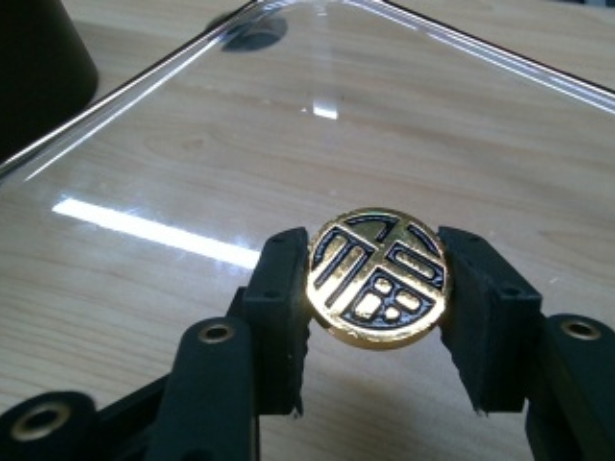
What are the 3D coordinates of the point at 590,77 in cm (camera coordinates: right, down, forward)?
(15.4, -8.3, 21.6)

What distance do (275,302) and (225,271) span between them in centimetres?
9.4

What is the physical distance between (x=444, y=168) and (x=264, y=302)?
139 mm

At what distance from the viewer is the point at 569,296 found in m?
0.15

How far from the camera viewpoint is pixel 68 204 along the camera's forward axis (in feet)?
0.60

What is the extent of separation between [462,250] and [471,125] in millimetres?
137

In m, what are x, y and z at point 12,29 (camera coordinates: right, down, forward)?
(-0.117, -0.080, 0.174)

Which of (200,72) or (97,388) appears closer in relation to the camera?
(97,388)

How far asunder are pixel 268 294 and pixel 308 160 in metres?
0.13

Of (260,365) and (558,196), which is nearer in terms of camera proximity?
(260,365)

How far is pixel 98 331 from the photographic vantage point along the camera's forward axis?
0.15 metres

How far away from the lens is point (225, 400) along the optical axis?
0.175ft

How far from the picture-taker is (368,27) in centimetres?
24.9

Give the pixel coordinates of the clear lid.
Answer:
[333,135]

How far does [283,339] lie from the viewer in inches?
2.78

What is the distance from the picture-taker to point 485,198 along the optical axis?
17.4 cm

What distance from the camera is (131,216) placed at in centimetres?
17.8

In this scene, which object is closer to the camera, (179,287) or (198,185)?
(179,287)
